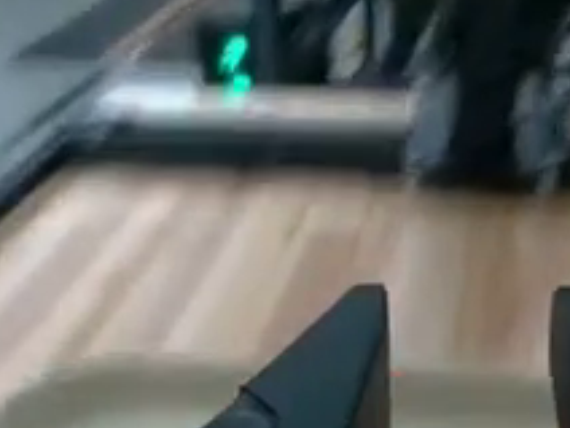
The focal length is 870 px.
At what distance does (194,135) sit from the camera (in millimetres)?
783

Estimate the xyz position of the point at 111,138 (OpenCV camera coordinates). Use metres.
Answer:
(-0.147, -0.066, 0.787)

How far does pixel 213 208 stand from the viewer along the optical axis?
69.0 cm

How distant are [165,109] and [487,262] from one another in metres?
0.375

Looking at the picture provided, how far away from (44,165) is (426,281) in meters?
0.355

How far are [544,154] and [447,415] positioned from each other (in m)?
0.291

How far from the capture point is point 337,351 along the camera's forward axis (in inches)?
3.39

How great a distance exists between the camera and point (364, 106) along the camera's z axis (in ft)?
2.690

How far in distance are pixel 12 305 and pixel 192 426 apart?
0.179m

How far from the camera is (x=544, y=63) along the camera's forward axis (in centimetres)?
63.7

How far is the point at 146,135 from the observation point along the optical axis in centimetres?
78.9

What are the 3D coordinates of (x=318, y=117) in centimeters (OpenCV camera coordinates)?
(3.3, -8.8, 79.4)

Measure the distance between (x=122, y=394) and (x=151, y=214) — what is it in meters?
0.223

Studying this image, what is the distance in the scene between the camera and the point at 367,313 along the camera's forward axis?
0.096 meters

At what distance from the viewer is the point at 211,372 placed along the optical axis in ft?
1.640

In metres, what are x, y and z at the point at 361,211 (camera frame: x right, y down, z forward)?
(0.061, -0.002, 0.671)

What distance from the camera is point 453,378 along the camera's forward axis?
45.9 cm
